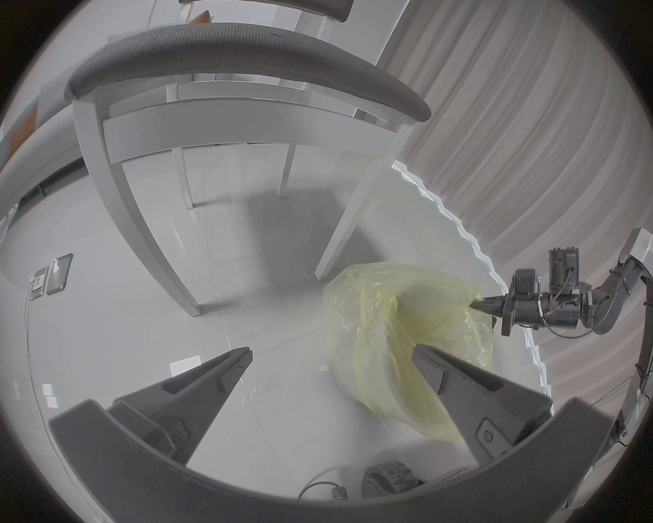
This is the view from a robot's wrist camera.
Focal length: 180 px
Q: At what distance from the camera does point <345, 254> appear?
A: 582 millimeters.
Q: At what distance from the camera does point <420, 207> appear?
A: 1034 millimeters.
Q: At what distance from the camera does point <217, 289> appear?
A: 383 millimeters.
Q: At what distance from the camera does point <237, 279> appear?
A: 415 millimeters.
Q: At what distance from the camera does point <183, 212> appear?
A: 464 millimeters.
